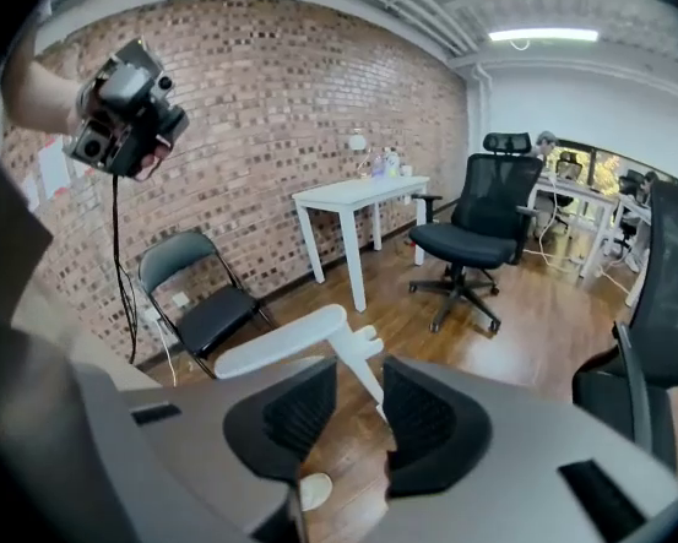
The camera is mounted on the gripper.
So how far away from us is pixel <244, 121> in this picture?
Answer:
903 mm
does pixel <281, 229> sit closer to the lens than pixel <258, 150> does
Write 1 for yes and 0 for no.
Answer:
0
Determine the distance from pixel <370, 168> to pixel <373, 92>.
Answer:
745 mm
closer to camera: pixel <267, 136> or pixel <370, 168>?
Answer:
pixel <267, 136>
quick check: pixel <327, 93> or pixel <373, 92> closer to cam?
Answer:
pixel <327, 93>
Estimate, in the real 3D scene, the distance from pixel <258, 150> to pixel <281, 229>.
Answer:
578 mm
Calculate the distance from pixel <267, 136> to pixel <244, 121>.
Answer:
179 mm
